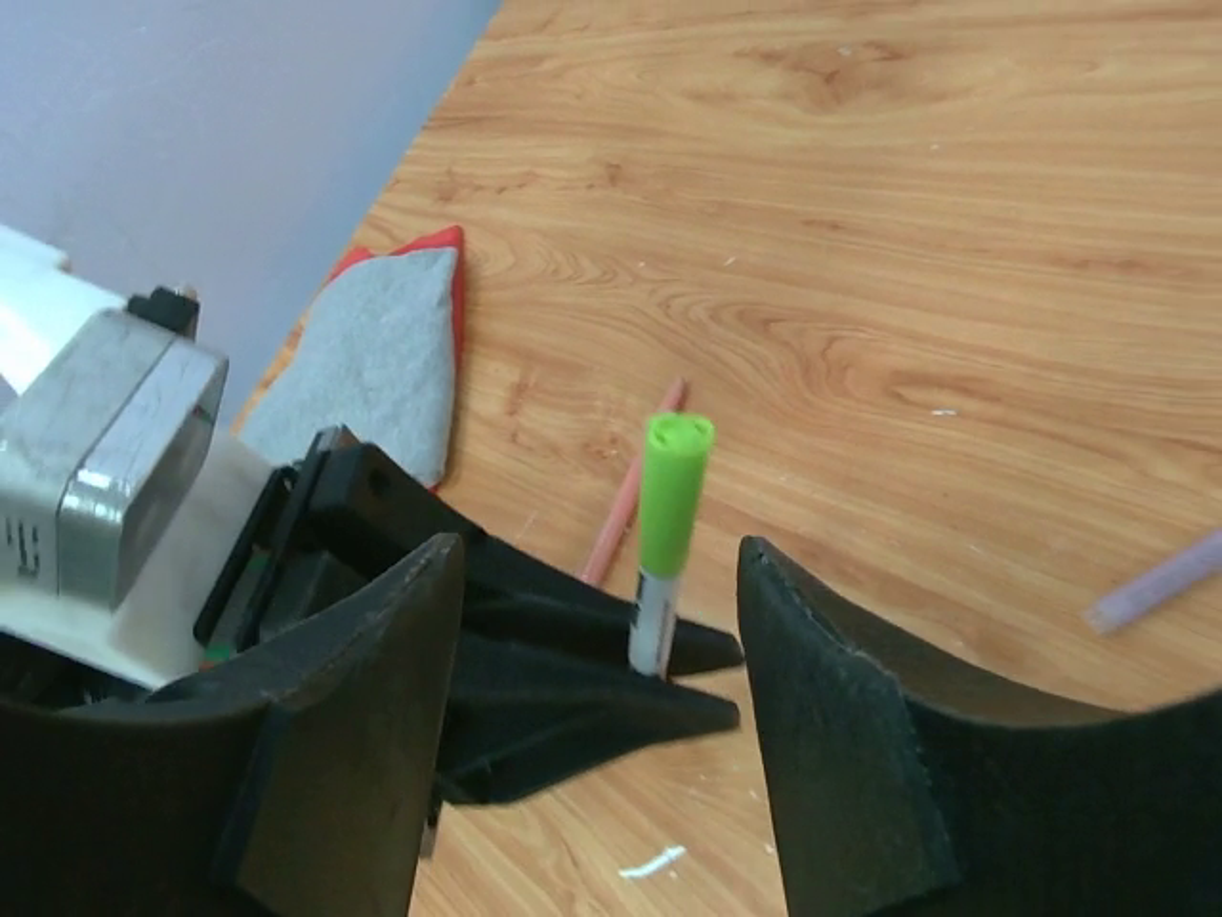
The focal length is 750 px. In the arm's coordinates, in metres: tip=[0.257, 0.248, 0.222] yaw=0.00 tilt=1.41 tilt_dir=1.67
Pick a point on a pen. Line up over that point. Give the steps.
Pen: at (676, 438)
Spot straight below the gripper: (653, 601)
Gap right in the image ≈ 0.027 m
Gap up in the image ≈ 0.014 m
Image right, in the arm's axes = (cos(yaw), sin(yaw)) = (cos(0.00), sin(0.00)) = (1.000, 0.000)
Image up, in the arm's axes = (-sin(yaw), cos(yaw)) = (0.000, 1.000)
Move = gap right · image right + gap up · image up = 0.027 · (1.000, 0.000) + 0.014 · (0.000, 1.000) = (0.027, 0.014) m
Target = tip + move = (0.257, 0.248) + (0.027, 0.014) = (0.284, 0.262) m
Length of the move = √(0.027² + 0.014²) = 0.030 m
Lined up to begin with (within 0.02 m)? 0.030 ≥ 0.02, so no
